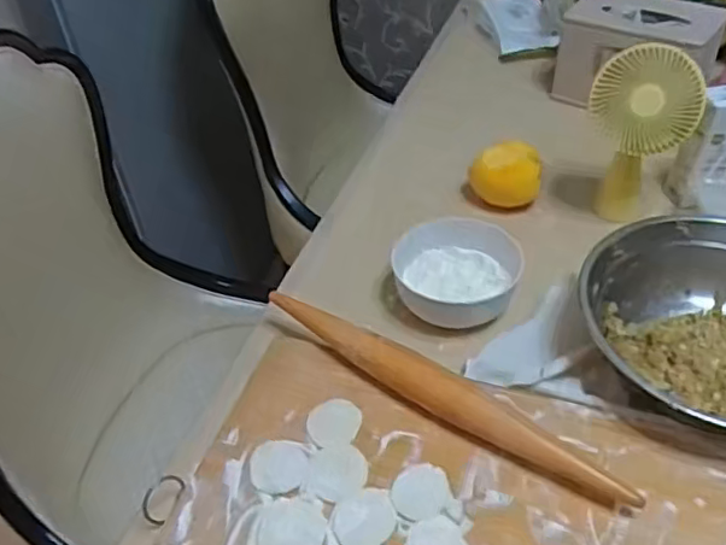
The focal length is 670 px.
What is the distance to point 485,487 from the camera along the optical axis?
1.484 feet

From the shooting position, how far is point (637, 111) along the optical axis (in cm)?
59.2

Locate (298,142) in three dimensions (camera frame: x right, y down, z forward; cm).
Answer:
(-11.3, -22.7, 118.2)

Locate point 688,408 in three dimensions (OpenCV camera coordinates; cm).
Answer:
(21.1, 8.8, 43.8)

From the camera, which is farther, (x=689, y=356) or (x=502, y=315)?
(x=502, y=315)

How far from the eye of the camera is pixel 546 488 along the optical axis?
0.45m

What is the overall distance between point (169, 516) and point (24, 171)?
0.51m

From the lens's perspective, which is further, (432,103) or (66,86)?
(432,103)

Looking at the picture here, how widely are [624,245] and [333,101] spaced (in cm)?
74.4

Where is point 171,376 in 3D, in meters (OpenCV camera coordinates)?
(-0.268, 0.146, 0.947)

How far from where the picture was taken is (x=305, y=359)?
0.54 meters

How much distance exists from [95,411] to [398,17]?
3.179ft

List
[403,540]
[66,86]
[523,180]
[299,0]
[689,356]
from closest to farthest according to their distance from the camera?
1. [403,540]
2. [689,356]
3. [523,180]
4. [66,86]
5. [299,0]

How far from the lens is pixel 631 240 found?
559mm

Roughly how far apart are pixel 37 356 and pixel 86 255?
0.469 ft

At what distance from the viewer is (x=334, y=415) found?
1.653 ft

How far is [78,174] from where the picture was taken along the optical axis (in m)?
0.83

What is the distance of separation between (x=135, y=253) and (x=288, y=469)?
1.778 ft

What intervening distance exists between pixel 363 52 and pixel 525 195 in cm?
87.7

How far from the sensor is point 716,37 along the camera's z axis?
77.7cm

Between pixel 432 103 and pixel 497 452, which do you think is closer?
pixel 497 452

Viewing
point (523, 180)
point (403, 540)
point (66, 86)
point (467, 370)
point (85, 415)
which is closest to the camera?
point (403, 540)

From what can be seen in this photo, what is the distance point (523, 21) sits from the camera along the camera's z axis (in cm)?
97.5
